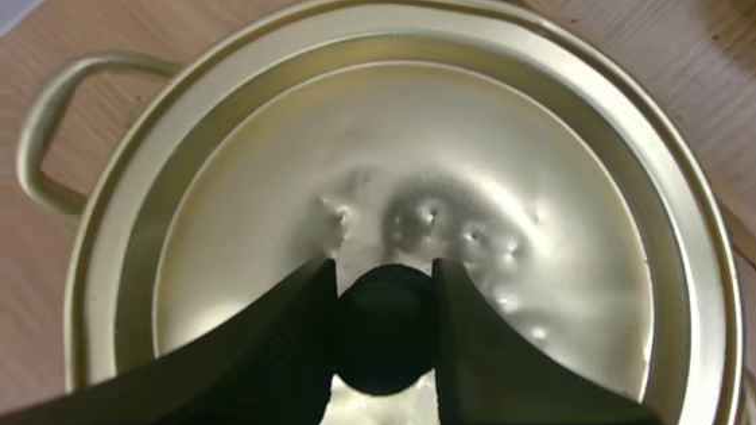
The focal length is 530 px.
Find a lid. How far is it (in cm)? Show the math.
Pixel: (369, 128)
Endpoints: (106, 170), (729, 250)
Size in pixels = √((729 - 106)² + (250 - 170)²) = 628 px
Real size ≈ 17.7 cm
Depth = focal length · real size / size in pixels = 530 · 17.7 / 628 = 14.9 cm
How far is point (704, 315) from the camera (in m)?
0.137
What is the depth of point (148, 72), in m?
0.162
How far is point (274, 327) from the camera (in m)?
0.087
